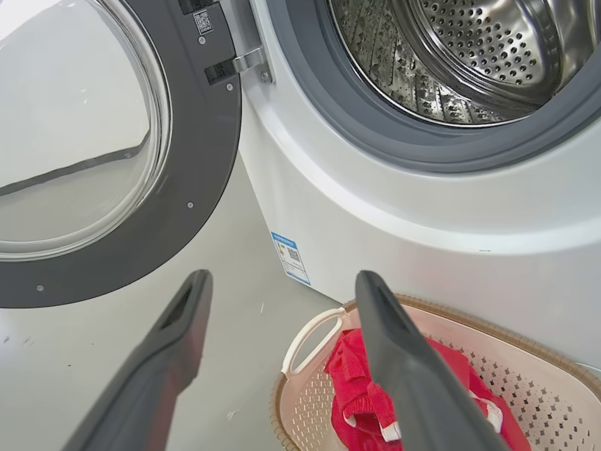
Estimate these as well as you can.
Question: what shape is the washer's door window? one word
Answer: round

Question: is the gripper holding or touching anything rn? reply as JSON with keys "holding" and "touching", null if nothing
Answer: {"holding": null, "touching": null}

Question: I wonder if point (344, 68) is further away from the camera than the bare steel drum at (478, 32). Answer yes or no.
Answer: No.

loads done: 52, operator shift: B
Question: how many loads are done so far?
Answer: 52 loads

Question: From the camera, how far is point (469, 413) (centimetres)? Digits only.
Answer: 6.2

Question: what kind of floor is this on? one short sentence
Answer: It's a plain, smooth grey floor.

